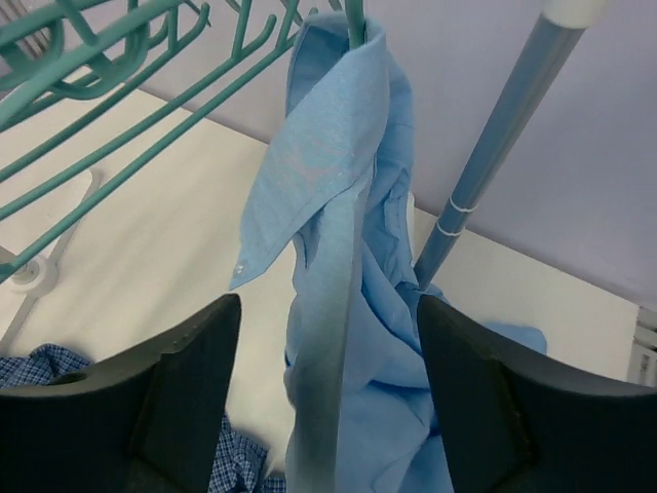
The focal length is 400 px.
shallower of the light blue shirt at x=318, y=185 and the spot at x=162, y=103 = the light blue shirt at x=318, y=185
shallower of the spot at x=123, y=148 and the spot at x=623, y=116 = the spot at x=623, y=116
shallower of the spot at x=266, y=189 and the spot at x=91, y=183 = the spot at x=266, y=189
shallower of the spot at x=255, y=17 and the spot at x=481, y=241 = the spot at x=255, y=17
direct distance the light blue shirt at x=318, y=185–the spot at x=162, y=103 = 68.7 centimeters
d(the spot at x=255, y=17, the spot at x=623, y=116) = 42.1 centimeters
